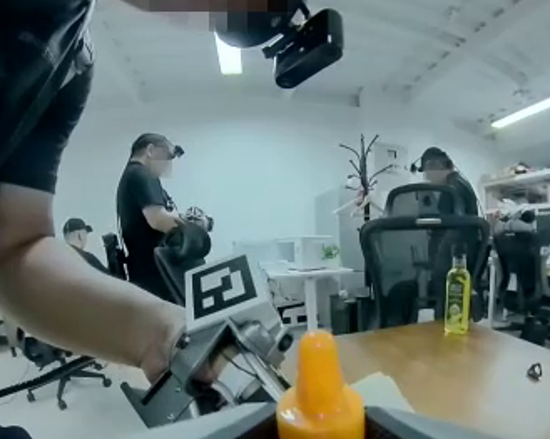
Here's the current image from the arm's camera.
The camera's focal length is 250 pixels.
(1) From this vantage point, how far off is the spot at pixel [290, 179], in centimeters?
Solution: 296.7 cm
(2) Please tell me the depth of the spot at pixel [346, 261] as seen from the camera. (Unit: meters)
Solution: 2.228 m
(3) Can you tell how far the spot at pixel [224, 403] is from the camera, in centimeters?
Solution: 14.6 cm
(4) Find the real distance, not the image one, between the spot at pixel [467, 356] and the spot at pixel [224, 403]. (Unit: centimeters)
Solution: 43.2 cm
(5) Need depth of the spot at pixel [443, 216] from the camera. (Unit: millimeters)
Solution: 803 mm
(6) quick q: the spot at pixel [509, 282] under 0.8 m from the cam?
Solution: no
